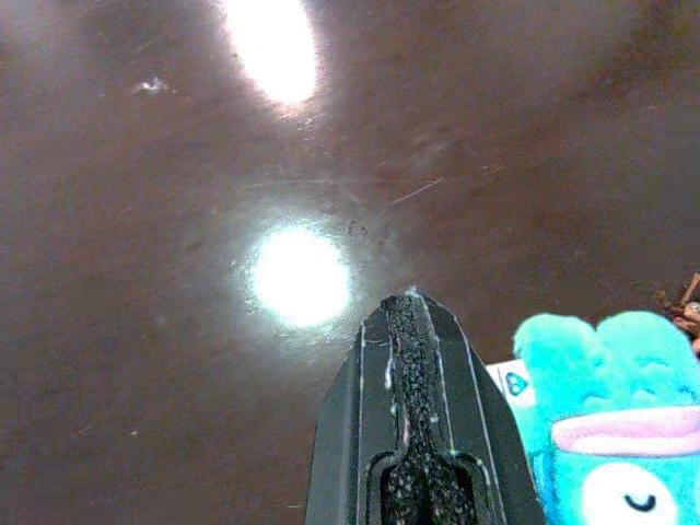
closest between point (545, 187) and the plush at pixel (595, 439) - The plush at pixel (595, 439).
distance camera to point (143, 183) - 29.3 cm.
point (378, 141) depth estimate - 26.4 cm.
